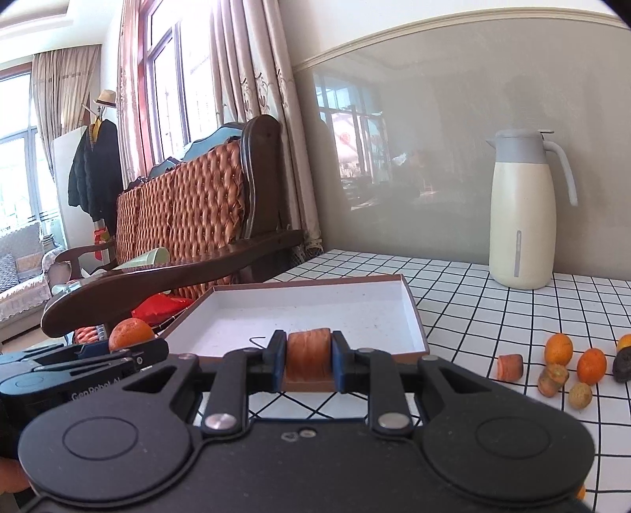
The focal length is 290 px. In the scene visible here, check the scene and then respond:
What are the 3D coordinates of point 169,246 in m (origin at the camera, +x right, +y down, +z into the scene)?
(-0.541, -0.083, 1.046)

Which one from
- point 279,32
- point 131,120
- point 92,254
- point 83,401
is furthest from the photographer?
point 92,254

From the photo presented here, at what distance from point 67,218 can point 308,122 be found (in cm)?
278.0

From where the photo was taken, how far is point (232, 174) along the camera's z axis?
29.72 inches

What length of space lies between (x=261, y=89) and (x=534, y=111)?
28.42 inches

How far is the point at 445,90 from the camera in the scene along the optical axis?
0.502 metres

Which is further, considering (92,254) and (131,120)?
(92,254)

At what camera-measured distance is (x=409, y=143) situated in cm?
60.6

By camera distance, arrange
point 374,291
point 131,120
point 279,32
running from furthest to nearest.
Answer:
point 131,120, point 279,32, point 374,291

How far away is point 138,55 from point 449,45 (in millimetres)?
2180

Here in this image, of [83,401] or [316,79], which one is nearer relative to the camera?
[83,401]

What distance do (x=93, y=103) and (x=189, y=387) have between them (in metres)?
4.013

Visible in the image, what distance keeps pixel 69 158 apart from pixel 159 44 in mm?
1466

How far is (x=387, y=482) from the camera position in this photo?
40 millimetres

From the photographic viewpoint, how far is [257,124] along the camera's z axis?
2.315 ft

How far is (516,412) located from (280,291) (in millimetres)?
451

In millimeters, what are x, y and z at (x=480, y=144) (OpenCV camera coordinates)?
(354, -258, 499)

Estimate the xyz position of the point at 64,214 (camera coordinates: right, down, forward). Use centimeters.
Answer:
(-244.7, -54.2, 213.7)

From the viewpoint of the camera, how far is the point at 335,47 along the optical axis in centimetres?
62.4

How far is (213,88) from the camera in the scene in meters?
0.846

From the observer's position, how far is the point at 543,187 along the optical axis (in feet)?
1.152

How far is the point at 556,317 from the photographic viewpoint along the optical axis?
1.031 ft

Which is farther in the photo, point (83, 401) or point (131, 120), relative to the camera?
point (131, 120)
